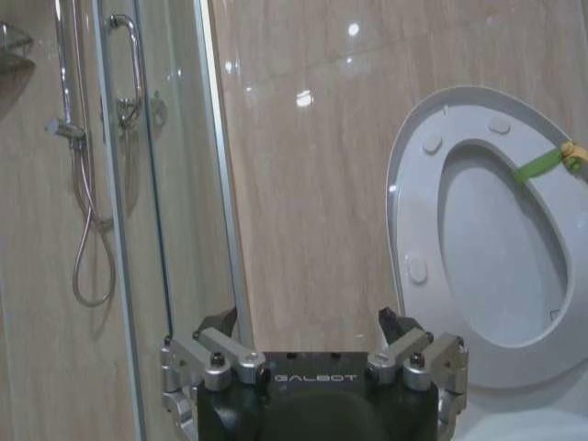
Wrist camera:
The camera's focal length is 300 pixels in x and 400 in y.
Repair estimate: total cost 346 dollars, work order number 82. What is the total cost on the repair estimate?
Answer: The total cost is 346 dollars.
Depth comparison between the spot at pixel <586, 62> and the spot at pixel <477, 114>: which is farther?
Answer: The spot at pixel <586, 62>
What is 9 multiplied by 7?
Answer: 9 multiplied by 7 is 63.
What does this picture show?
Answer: A robot gripper is in a bathroom with beige walls, a white toilet seat on the right and a glass shower panel with a shower hose on the left.
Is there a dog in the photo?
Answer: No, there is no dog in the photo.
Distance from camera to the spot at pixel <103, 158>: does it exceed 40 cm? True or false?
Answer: True
